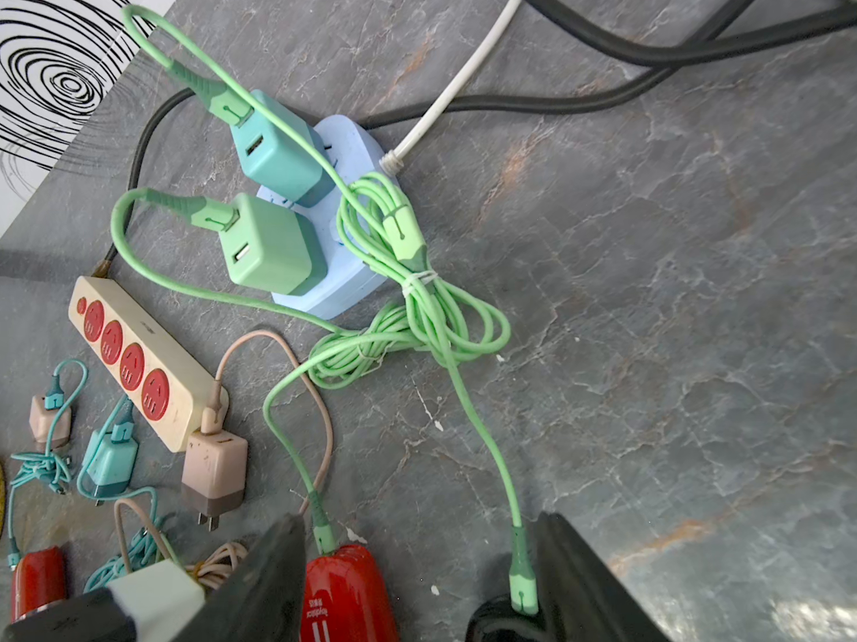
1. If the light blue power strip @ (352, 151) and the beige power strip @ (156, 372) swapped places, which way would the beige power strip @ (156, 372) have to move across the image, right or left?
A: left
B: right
B
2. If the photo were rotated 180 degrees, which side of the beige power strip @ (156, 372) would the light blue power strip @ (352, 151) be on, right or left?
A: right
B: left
B
